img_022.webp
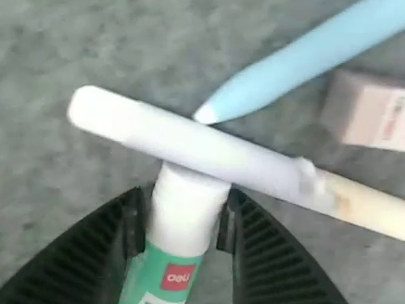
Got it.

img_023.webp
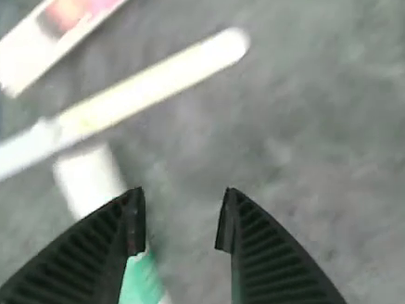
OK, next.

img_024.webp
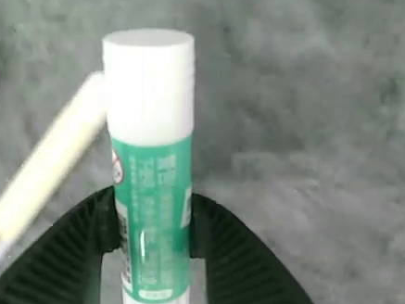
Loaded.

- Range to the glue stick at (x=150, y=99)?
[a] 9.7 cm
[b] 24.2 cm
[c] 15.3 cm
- a
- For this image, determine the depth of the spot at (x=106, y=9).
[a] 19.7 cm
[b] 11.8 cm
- b
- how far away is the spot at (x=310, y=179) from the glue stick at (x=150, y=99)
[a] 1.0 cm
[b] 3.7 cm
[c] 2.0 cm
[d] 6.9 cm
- d
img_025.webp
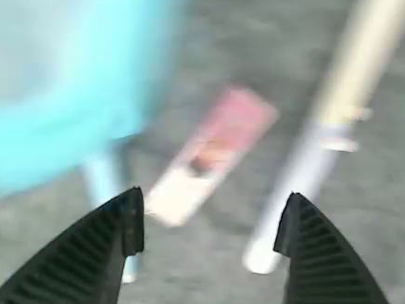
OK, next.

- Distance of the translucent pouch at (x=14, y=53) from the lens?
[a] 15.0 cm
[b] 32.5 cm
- a
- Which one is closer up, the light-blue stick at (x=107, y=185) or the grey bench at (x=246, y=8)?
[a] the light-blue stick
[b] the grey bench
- b
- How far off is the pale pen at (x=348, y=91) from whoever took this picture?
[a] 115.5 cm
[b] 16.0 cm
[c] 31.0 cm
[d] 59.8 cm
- b
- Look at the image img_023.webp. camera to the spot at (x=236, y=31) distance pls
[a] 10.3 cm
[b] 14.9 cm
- b
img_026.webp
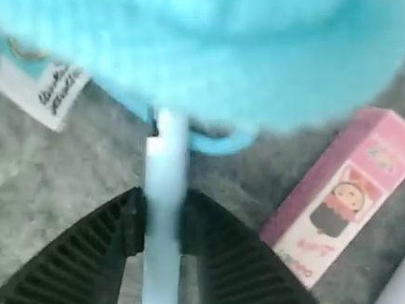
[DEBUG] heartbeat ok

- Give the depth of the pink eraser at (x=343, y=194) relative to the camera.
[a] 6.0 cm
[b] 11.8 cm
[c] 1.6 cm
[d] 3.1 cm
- b
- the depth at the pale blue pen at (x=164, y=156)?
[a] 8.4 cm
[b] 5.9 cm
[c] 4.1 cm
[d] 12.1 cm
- d
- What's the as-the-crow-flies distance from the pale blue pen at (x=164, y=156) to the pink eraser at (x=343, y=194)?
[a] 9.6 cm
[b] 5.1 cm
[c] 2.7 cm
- b
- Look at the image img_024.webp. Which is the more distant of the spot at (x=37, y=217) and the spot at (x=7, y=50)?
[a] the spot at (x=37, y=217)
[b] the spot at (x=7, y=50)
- a
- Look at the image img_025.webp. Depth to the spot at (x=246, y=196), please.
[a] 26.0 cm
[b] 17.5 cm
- b
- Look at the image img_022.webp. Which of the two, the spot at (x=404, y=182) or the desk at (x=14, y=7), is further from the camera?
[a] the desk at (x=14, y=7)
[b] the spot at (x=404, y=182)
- b
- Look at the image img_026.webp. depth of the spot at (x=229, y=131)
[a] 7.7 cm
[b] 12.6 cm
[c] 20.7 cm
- b
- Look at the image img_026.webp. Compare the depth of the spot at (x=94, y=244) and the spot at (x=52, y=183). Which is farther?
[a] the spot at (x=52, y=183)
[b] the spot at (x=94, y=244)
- a
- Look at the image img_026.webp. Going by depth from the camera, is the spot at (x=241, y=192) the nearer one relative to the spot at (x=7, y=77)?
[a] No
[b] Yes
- a
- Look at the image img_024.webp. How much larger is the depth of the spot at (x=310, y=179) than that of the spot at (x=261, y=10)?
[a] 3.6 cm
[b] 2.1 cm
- b
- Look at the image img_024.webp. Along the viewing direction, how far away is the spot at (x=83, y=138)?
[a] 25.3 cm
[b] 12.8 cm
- b
